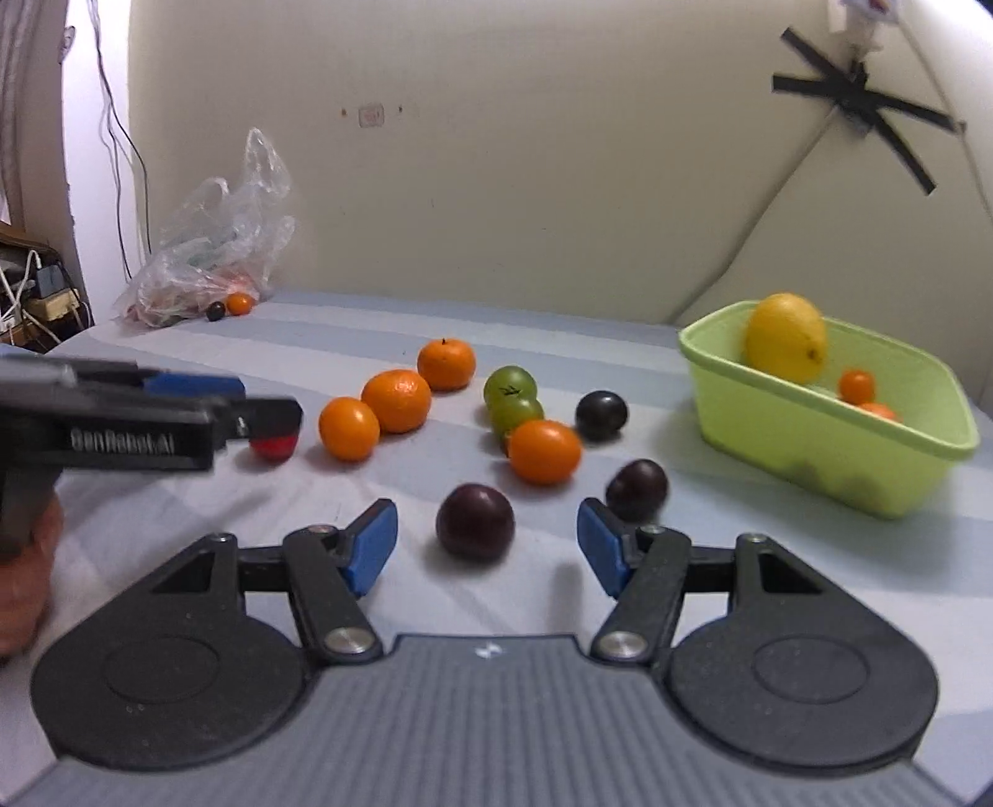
Copying the photo's arrangement of the orange tomato near (545,450) and the lemon onto a shelf, which side would the lemon occupy, left or right? Answer: right
At a constant speed, which of the lemon or the small orange near (239,303) would the camera reach later if heading straight for it? Answer: the small orange
Does the small orange near (239,303) appear somewhere other than left of the photo's centre? Answer: no
Which would a vertical shutter slit moving right-to-left across the frame expose last, the small orange near (239,303) or the lemon? Answer: the small orange
